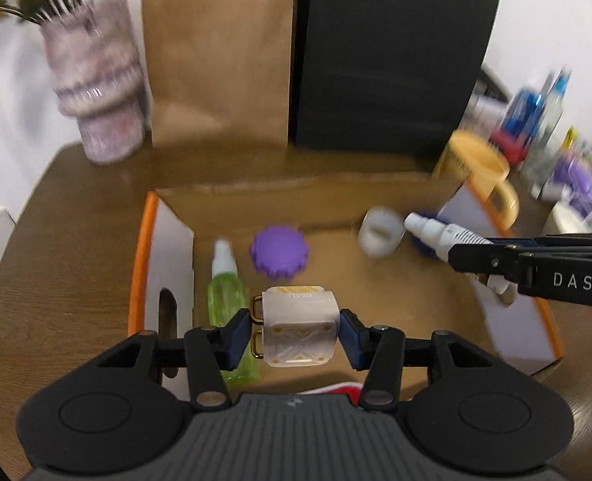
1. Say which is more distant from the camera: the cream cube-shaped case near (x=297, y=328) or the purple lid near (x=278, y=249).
the purple lid
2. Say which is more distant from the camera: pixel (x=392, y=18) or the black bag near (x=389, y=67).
the black bag near (x=389, y=67)
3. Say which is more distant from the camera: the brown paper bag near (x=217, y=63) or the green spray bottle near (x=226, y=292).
the brown paper bag
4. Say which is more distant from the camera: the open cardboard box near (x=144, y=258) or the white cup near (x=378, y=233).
the white cup
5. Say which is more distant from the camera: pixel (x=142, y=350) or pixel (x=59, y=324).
pixel (x=59, y=324)
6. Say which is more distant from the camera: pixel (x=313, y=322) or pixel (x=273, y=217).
pixel (x=273, y=217)
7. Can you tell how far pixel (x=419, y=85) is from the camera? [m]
0.318 metres
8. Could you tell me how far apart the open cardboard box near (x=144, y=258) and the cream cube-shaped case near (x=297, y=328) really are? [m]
0.119 metres
